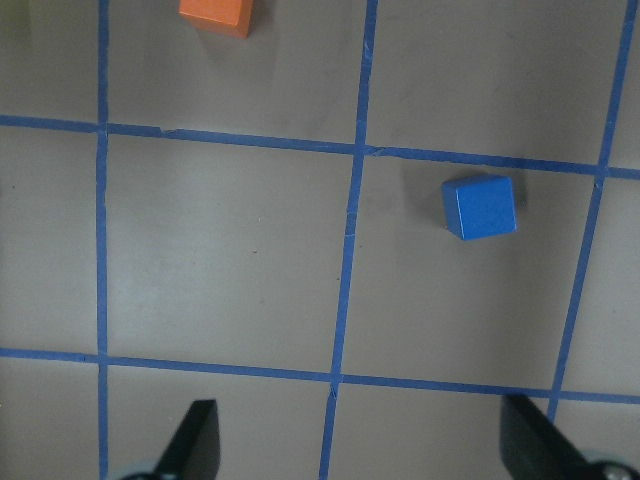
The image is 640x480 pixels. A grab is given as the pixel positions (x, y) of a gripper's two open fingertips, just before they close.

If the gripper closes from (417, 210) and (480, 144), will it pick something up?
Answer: No

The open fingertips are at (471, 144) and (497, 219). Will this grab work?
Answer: No

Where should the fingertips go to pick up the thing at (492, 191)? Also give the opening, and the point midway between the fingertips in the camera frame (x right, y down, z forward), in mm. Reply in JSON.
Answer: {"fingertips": [[470, 162], [484, 245]], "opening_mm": 81, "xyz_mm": [146, -33, 437]}

